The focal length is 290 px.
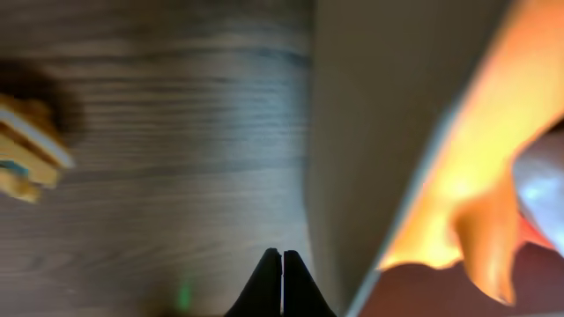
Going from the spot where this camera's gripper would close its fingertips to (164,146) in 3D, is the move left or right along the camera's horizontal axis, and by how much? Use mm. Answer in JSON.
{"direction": "left", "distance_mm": 63}

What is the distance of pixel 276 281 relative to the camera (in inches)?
2.84

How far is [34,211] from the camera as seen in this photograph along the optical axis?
18.6cm

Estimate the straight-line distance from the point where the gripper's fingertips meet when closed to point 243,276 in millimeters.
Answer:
206

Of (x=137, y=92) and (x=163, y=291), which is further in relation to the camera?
(x=163, y=291)

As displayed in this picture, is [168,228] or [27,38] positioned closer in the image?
[27,38]

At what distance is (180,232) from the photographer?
8.53 inches

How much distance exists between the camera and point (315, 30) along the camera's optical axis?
0.114 metres

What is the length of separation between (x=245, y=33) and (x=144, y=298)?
309 mm

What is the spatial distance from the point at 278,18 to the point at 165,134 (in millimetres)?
82

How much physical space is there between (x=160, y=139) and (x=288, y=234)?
0.126m

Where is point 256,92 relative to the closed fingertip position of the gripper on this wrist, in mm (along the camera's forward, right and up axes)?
(38, -11, 65)

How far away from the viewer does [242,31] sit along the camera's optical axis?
4.45 inches

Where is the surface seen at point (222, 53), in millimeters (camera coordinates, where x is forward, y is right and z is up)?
(119, -25, 44)

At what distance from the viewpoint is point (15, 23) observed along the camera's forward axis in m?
0.106

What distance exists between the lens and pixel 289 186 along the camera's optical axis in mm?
185

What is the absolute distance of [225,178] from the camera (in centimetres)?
17.5

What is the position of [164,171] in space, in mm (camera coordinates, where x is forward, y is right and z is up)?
(167, -70, -7)

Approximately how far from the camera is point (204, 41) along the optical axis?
11.5cm

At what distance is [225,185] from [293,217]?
6.0 centimetres

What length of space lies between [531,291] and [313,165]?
0.495 ft

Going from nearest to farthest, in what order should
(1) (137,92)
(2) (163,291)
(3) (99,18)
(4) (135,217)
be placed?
(3) (99,18) < (1) (137,92) < (4) (135,217) < (2) (163,291)

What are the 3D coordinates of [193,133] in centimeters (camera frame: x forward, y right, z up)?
(14.9, -4.7, 1.4)

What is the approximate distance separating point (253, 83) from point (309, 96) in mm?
27

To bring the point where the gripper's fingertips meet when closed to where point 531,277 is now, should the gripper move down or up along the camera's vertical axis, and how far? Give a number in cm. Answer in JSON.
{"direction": "down", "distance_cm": 3.8}

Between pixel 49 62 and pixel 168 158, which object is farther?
pixel 168 158

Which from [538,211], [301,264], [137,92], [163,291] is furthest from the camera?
[163,291]
